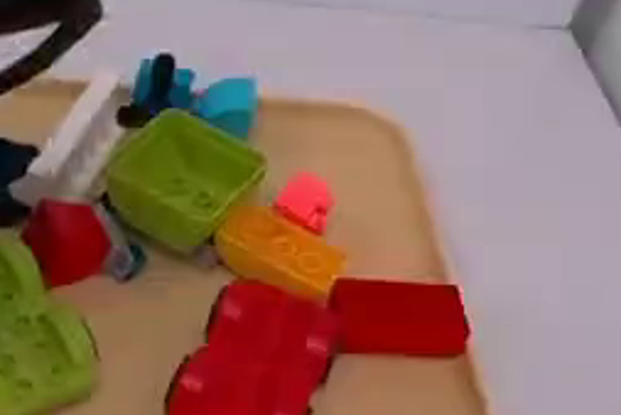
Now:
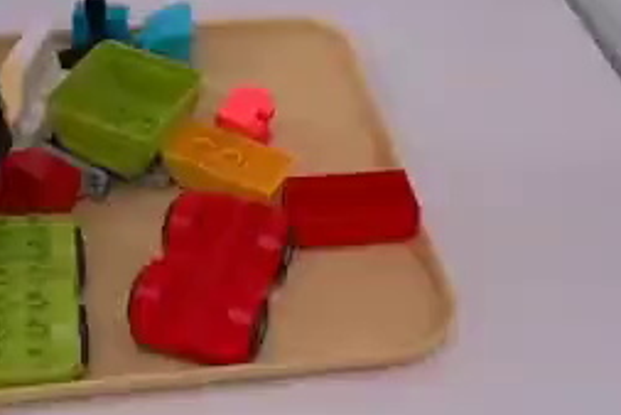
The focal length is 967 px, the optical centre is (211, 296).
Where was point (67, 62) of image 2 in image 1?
[126, 120]
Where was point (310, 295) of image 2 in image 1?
[350, 405]
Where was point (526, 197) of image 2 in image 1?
[572, 330]
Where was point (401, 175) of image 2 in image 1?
[453, 291]
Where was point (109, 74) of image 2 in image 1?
[172, 144]
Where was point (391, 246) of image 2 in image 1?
[436, 365]
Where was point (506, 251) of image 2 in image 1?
[549, 385]
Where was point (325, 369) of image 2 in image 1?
out of view
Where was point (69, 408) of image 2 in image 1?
out of view
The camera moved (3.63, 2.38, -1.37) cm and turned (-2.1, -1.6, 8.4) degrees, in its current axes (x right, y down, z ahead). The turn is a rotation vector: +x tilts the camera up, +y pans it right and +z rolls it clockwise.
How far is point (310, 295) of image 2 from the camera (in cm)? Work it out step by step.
Match in image 1: (350, 405)
Lens distortion: small
Without the rotation = (350, 405) rotated by (2.1, 1.6, -8.4) degrees = (389, 346)
Shift in x = 389 - 310 = 79 px
Pixels from centre = 389 - 211 = 178 px
Depth = (focal length · move right - pixels from centre · move ahead) / shift = (967 · 3.63 - 178 · (-1.37)) / 79 = (3510.21 - (-243.86)) / 79 = 3754.07 / 79 = 47.5 cm
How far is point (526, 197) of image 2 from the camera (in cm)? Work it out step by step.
Match in image 1: (572, 330)
Lens distortion: small
Without the rotation = (572, 330) rotated by (2.1, 1.6, -8.4) degrees = (602, 239)
Shift in x = 602 - 526 = 76 px
Pixels from centre = 602 - 211 = 391 px
Depth = (focal length · move right - pixels from centre · move ahead) / shift = (967 · 3.63 - 391 · (-1.37)) / 76 = (3510.21 - (-535.67)) / 76 = 4045.88 / 76 = 53.2 cm
